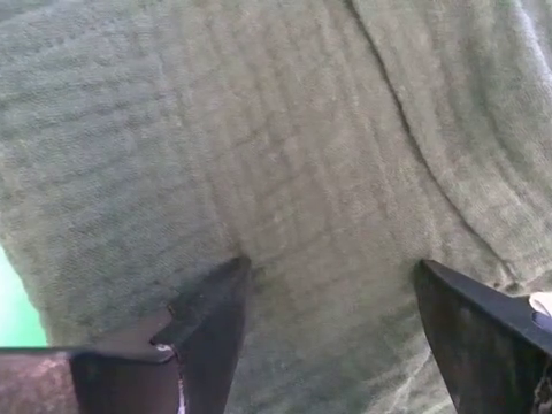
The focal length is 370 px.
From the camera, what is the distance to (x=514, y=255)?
99mm

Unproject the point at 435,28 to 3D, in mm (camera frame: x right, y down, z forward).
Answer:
(40, -45, 92)

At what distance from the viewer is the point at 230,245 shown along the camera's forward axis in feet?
0.328

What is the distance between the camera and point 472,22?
0.291 feet

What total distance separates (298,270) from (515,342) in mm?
54

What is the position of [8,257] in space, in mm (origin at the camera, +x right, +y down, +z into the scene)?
(-63, 12, 89)

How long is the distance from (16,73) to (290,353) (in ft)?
0.315

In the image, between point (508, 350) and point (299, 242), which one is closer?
point (508, 350)

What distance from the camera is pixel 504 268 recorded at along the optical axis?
10.1 centimetres

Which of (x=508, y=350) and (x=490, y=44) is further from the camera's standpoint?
(x=490, y=44)

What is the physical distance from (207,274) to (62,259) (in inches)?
1.35

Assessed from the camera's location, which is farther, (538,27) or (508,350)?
(538,27)

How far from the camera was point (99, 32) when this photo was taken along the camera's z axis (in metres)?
0.089

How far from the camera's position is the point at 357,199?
9.9 centimetres

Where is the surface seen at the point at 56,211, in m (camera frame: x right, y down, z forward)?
(-0.051, 0.001, 0.087)

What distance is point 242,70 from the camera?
0.307 ft

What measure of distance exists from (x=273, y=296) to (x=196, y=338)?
0.131ft

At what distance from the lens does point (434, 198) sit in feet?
0.328

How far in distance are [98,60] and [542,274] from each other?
133mm

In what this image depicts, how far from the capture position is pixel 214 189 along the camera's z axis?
9.8 centimetres
